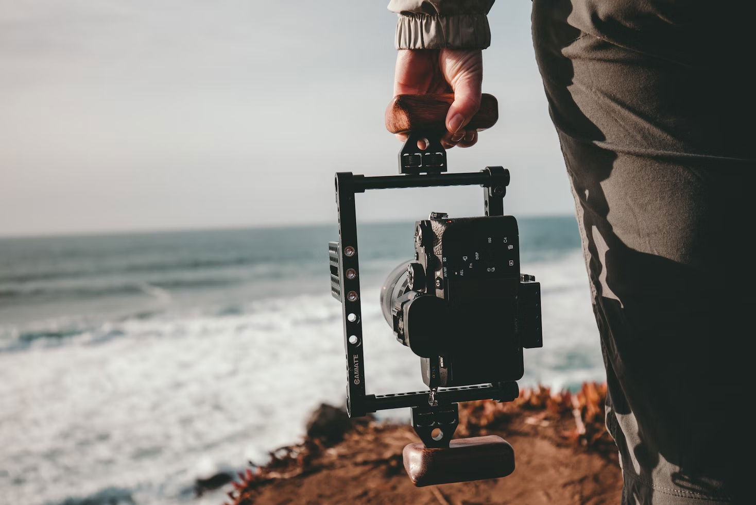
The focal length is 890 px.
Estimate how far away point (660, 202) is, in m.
0.56
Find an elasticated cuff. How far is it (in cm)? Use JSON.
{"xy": [443, 32], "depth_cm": 70.6}
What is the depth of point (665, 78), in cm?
55.4
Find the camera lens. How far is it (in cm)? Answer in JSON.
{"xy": [393, 290], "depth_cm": 74.3}
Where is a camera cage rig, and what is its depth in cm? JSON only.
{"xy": [350, 294], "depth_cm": 68.2}
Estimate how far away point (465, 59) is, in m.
0.71
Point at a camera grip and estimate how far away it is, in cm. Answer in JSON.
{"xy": [434, 113], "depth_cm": 69.9}
